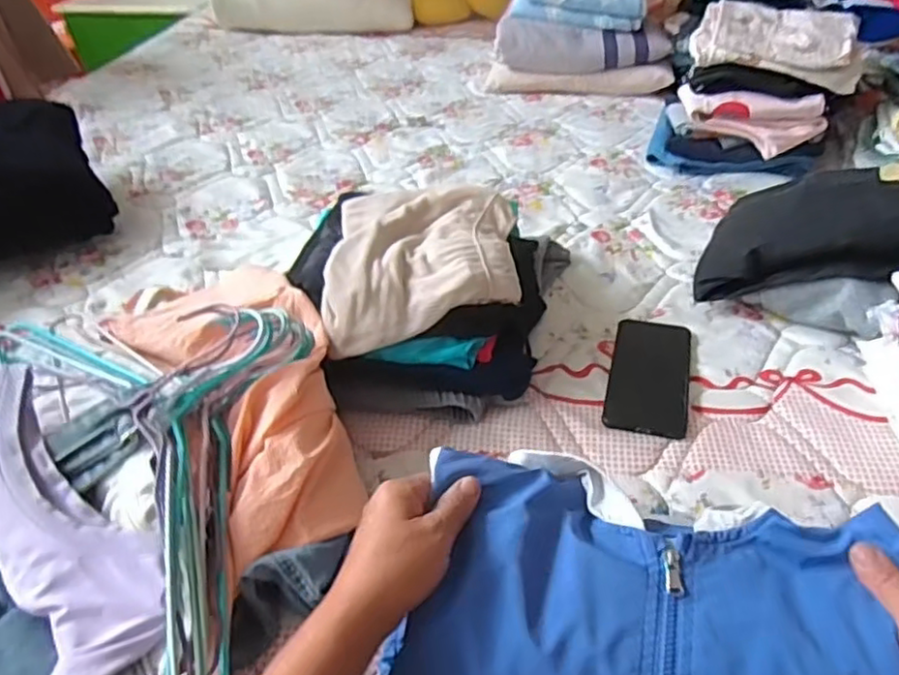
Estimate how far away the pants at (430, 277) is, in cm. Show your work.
Edges: (322, 289), (522, 290)
True size ≈ 19.3 cm
Apparent size = √((522 − 322)² + (290 − 289)²) = 200 px
Focal length ≈ 660 px
Depth = focal length × true size / apparent size = 660 × 19.3 / 200 = 63.7 cm
